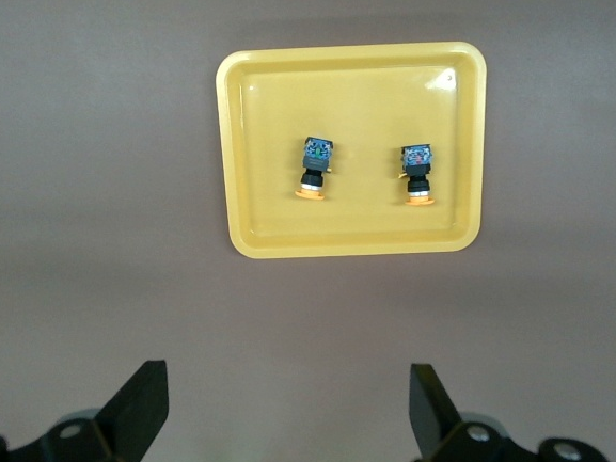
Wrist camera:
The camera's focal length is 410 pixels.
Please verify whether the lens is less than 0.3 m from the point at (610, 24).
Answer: no
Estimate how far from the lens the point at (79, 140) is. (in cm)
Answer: That's 55.8 cm.
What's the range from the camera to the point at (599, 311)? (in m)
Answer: 0.588 m or so.
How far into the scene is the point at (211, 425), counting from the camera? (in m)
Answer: I'd say 0.655 m.
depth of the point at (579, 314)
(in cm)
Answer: Approximately 59.0 cm.
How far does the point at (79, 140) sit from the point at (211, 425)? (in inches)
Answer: Somewhere around 18.3 in.
